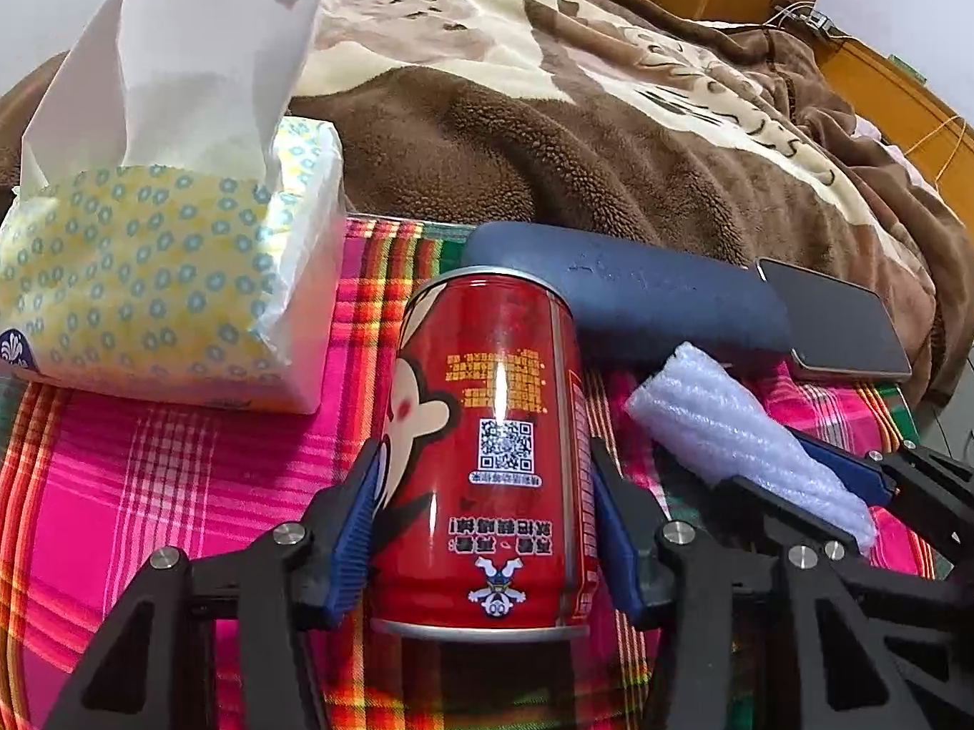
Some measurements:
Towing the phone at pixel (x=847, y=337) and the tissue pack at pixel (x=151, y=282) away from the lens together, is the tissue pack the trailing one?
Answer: yes
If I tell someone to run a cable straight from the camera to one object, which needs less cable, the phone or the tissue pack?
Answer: the tissue pack
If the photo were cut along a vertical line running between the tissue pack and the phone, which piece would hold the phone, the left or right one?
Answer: right
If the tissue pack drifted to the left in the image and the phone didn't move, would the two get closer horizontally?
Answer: no
